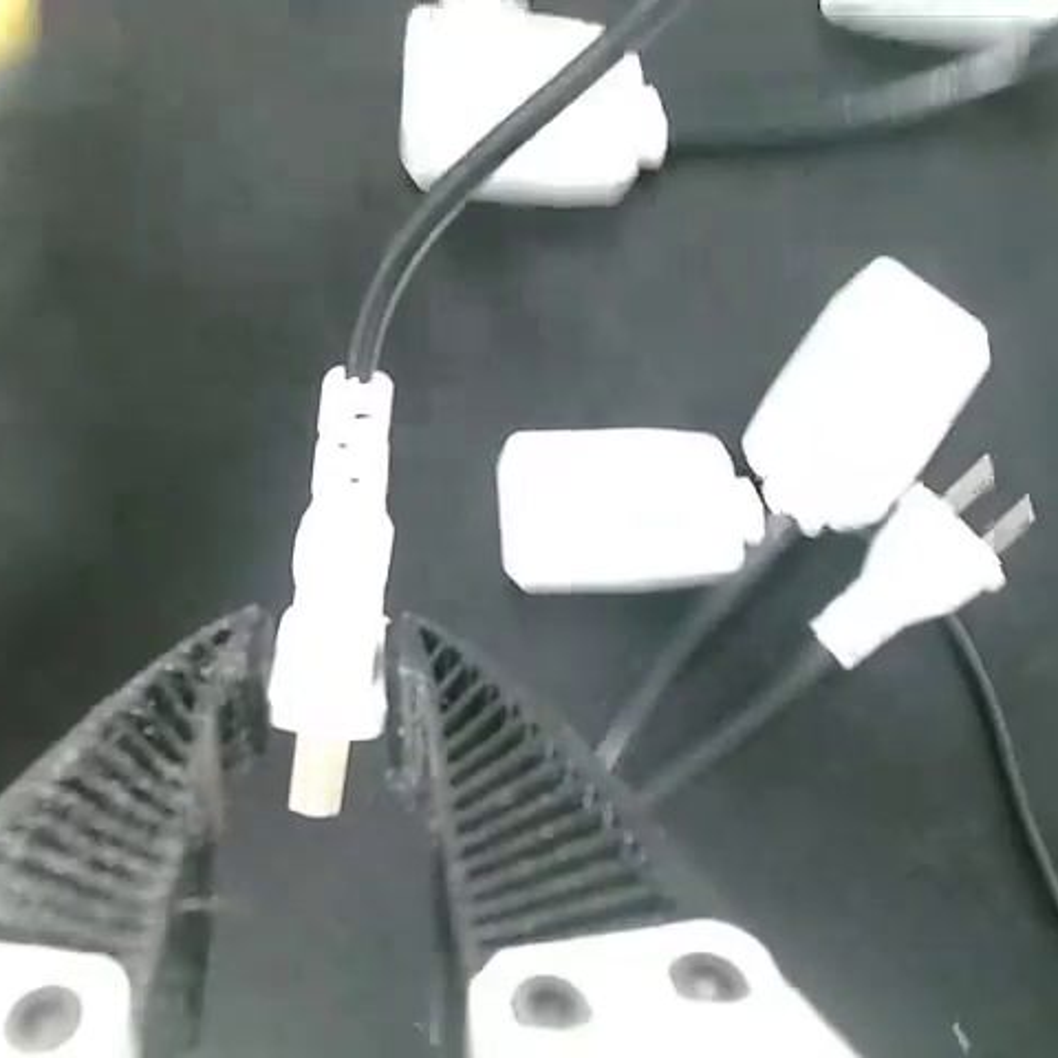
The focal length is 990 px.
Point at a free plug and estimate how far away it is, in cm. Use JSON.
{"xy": [924, 563], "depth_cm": 21.4}
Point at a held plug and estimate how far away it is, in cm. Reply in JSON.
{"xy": [331, 629], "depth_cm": 12.6}
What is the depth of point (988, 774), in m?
0.230
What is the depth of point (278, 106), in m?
0.228
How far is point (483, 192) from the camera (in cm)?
22.6
